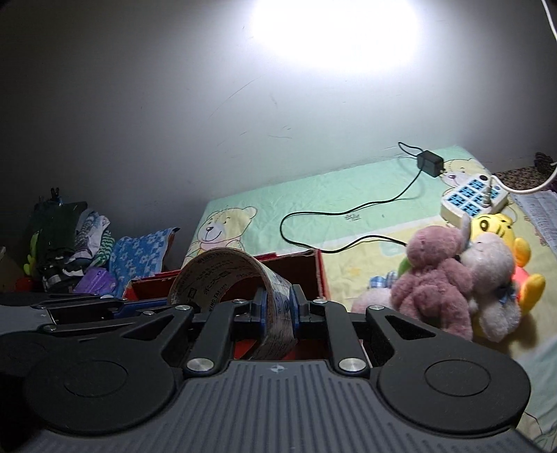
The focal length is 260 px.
**Question:** Can you estimate how far the spot at (409, 177) is from the spot at (294, 88)? Use centimetres. Roughly is fine.
**Answer:** 34 cm

**Question:** Roughly how far is the spot at (437, 59) from the spot at (433, 93) in the actual scene? Use centimetres. Roughly is fine.
**Answer:** 10 cm

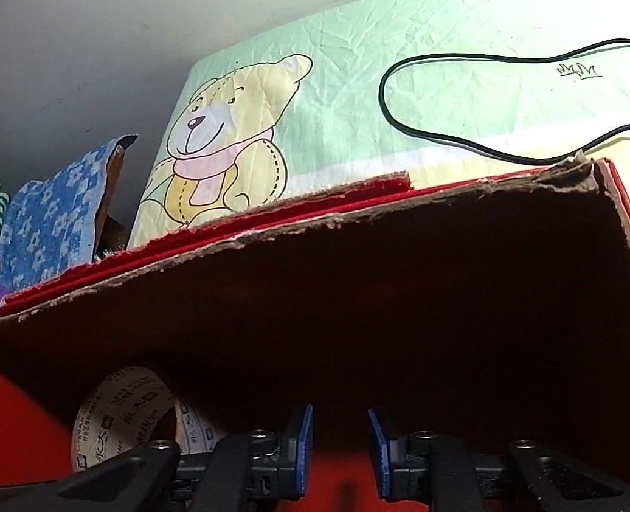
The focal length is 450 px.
**Question:** Can you estimate how far the spot at (295, 69) is from the spot at (32, 2)? Use centimetres. Roughly is fine.
**Answer:** 36 cm

**Question:** Roughly how far is the spot at (42, 380) from the spot at (6, 103) in the actual scene? Use centimetres. Roughly is fine.
**Answer:** 54 cm

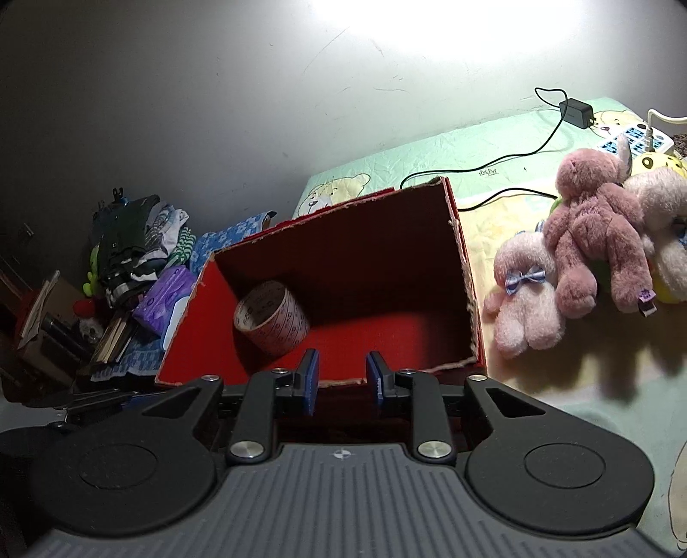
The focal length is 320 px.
**Question:** Can you estimate how far the spot at (323, 15) is from the spot at (256, 43)? Use centimetres. Roughly is fine.
**Answer:** 15 cm

**Question:** Roughly how far is the spot at (361, 326) from the spot at (527, 132) in the actual scene? Use centimetres. Roughly is fine.
**Answer:** 48 cm

